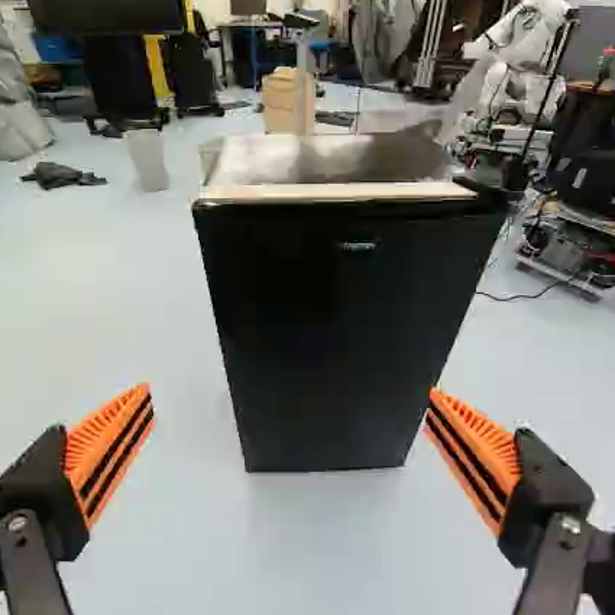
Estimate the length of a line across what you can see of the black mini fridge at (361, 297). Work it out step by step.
Physical size ≈ 45.6 cm
Edges: (213, 308), (475, 289)
Size in pixels = √((475 − 213)² + (308 − 289)²) = 263 px
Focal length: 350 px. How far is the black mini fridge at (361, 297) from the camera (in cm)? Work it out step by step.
Distance = focal length × physical size ÷ size in pixels = 350 × 45.6 ÷ 263 = 60.7 cm
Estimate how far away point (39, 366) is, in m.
1.28
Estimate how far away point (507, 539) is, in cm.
11.5
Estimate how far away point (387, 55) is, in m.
7.05
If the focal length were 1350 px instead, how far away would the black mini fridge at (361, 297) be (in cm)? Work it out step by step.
Distance = focal length × physical size ÷ size in pixels = 1350 × 45.6 ÷ 263 = 234.1 cm
